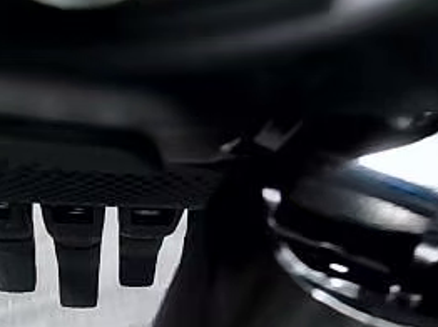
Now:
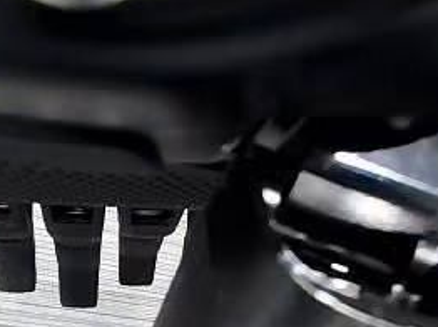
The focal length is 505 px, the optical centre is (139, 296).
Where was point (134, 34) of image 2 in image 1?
on the gripper
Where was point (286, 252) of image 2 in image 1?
on the gripper
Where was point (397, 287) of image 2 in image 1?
on the gripper
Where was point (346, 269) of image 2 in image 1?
on the gripper
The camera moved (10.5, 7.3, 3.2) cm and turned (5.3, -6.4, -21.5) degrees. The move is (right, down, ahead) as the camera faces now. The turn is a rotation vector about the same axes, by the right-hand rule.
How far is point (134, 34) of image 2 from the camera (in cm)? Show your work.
Match in image 1: it moves with the camera, so can't triangulate
Estimated depth ~ 5.1 cm
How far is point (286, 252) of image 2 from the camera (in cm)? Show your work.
Match in image 1: it moves with the camera, so can't triangulate
Estimated depth ~ 7.1 cm
